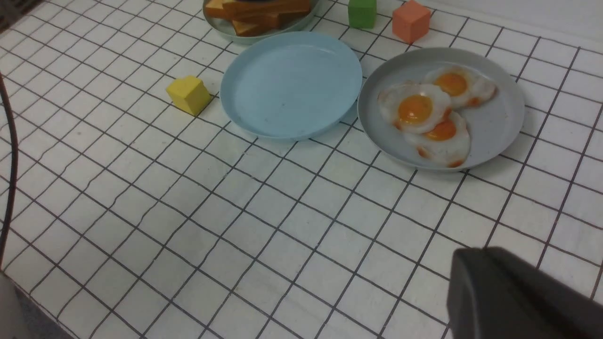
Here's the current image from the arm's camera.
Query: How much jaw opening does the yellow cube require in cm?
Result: 5.0 centimetres.
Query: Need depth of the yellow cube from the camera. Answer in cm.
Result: 54.5 centimetres.
